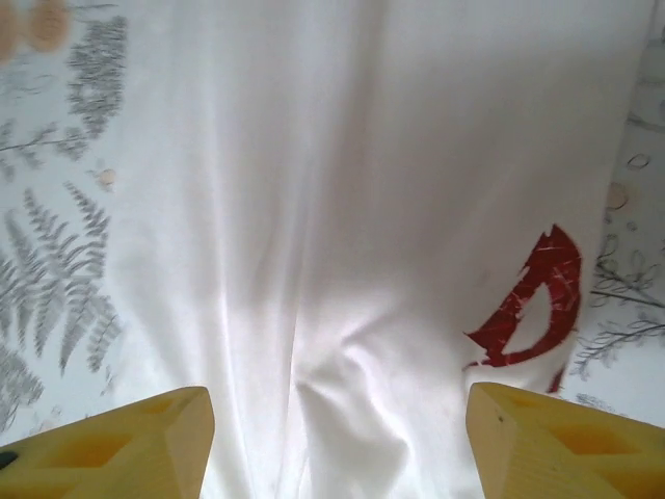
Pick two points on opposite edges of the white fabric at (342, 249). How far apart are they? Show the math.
Real size ≈ 21.2 cm
Edge pixels: (110, 249), (595, 249)
Apparent size = 595 − 110 = 485 px
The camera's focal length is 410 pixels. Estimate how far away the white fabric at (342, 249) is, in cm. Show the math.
Distance from the camera = focal length × real size / apparent size = 410 × 21.2 / 485 = 17.9 cm
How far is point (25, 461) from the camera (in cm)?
6.2
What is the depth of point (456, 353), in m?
0.154
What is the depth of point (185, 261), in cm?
19.0
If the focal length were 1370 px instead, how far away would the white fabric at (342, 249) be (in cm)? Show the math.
Distance from the camera = focal length × real size / apparent size = 1370 × 21.2 / 485 = 59.9 cm
